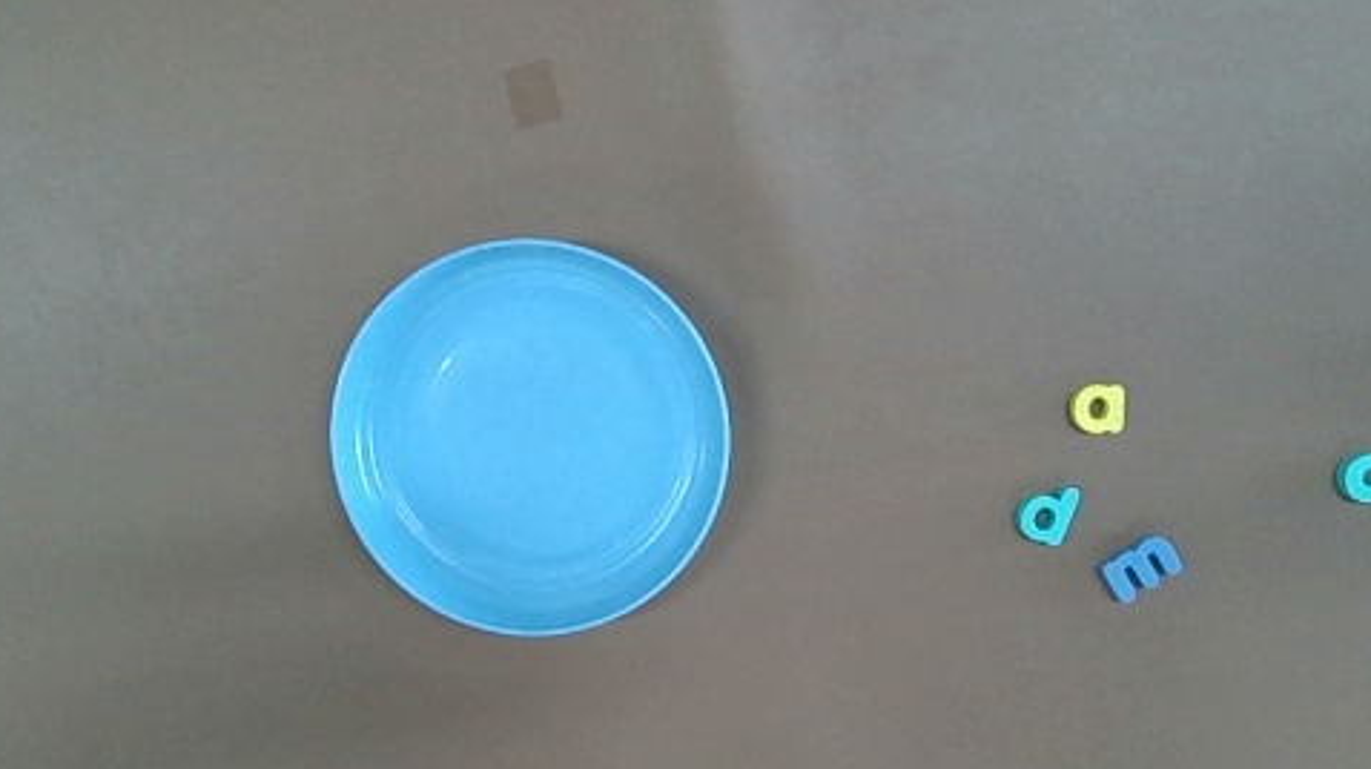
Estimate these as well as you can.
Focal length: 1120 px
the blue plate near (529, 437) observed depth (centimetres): 56.9
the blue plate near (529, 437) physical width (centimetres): 20.0
